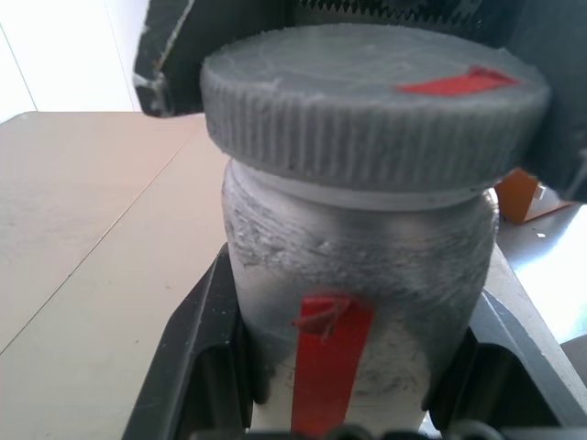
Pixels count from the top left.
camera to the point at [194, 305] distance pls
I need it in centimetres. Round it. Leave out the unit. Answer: 6
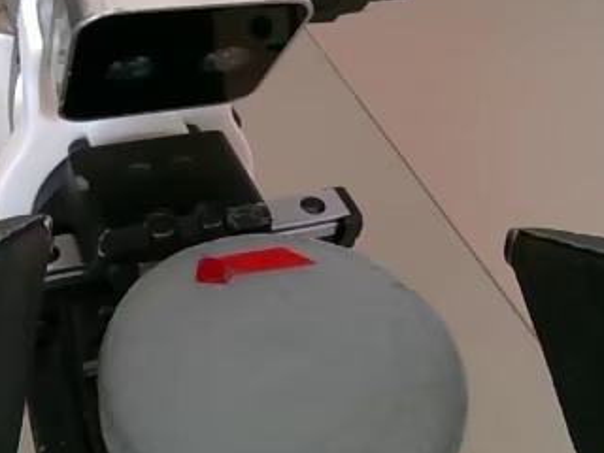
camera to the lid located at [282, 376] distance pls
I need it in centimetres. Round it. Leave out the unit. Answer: 9
